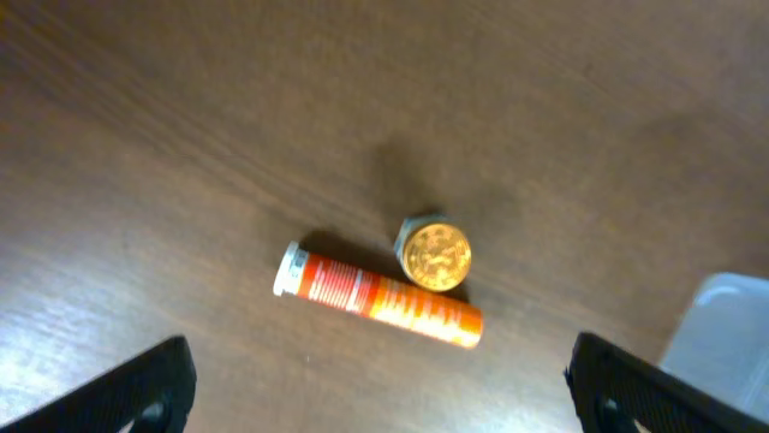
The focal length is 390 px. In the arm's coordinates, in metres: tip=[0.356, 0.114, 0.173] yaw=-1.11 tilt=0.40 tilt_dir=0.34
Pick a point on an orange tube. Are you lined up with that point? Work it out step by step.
Orange tube: pixel (321, 280)
Spot straight below the gripper: (370, 251)
Error right in the image ≈ -0.032 m
Error up in the image ≈ -0.014 m
Image right, in the arm's axes = (cos(yaw), sin(yaw)) = (cos(-1.11), sin(-1.11)) = (0.445, -0.896)
Image up, in the arm's axes = (-sin(yaw), cos(yaw)) = (0.896, 0.445)
Move = error right × image right + error up × image up = -0.032 × (0.445, -0.896) + (-0.014) × (0.896, 0.445) = (-0.027, 0.022) m
Goal = tip + move = (0.356, 0.114) + (-0.027, 0.022) = (0.329, 0.136) m
Distance to move = √((-0.027)² + 0.022²) = 0.035 m
Lined up (within 0.02 m)? 0.035 ≥ 0.02, so no
